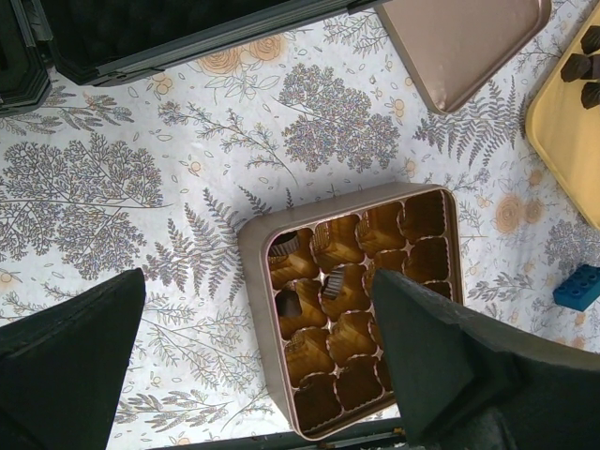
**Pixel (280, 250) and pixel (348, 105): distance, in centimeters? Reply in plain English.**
Around 14.5 cm.

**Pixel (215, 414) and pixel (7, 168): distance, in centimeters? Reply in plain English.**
Around 26.0 cm.

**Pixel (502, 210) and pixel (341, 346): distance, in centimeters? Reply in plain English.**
Around 25.4 cm.

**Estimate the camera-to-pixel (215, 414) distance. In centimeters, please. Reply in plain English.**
It's roughly 35.0 cm from the lens.

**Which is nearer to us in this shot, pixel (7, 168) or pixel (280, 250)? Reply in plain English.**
pixel (7, 168)

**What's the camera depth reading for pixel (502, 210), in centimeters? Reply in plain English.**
Roughly 47.2 cm from the viewpoint.

